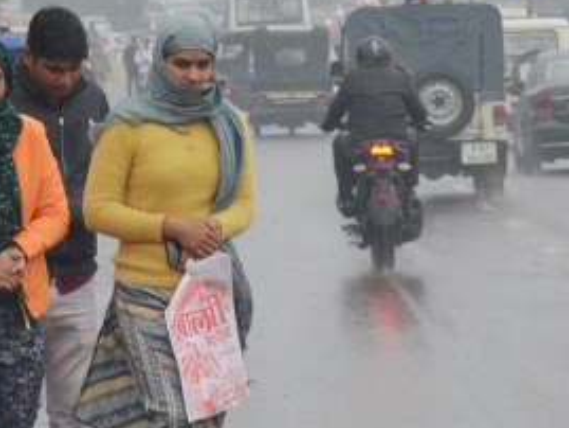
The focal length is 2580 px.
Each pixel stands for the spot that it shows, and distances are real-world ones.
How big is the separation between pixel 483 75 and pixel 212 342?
73.2ft

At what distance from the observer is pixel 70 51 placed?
25.9 ft

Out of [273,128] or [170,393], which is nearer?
[170,393]

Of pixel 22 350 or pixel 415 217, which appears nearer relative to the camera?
pixel 22 350

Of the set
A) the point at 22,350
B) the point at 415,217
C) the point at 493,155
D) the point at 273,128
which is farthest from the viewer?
the point at 273,128

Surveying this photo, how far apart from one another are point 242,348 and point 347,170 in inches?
457

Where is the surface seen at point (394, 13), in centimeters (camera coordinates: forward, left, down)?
(2971, -126, -230)

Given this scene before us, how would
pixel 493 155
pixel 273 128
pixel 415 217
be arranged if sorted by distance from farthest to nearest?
pixel 273 128 > pixel 493 155 > pixel 415 217

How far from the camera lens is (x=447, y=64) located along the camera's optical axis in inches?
1174

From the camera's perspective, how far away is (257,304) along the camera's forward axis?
1706 cm

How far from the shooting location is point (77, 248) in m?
7.91

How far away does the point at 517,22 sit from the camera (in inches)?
1597

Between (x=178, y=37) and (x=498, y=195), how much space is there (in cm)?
2011

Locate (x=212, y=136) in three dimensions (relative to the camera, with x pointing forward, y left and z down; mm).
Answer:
(7746, 216, -232)

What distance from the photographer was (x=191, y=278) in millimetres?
7578

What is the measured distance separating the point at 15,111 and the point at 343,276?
1162 cm

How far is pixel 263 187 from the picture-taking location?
105 feet

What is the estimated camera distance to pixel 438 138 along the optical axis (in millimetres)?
26828

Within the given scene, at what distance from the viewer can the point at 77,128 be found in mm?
8164

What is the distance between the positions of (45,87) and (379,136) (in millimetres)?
10985

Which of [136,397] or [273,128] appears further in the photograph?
[273,128]

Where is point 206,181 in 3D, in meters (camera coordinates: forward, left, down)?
(7.70, 0.23, -0.10)

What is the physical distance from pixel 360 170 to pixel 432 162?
838 centimetres
